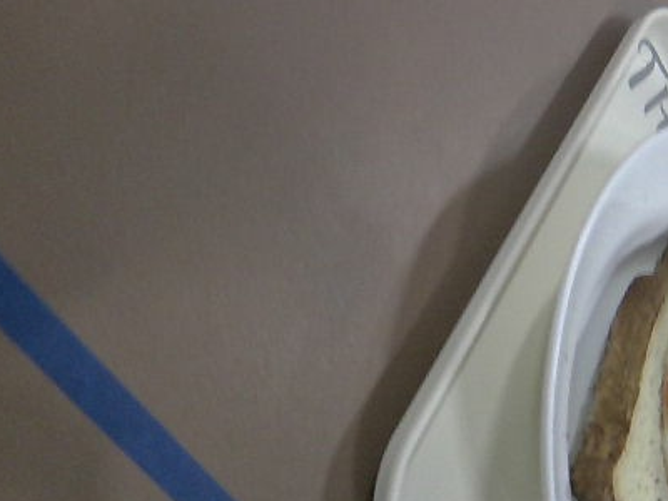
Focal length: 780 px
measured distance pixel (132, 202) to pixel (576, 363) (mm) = 164
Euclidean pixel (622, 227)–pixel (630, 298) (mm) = 26
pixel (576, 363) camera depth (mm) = 267
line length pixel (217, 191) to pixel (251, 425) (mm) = 60
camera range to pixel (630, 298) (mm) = 277
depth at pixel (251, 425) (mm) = 200
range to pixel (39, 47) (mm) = 172
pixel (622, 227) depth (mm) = 274
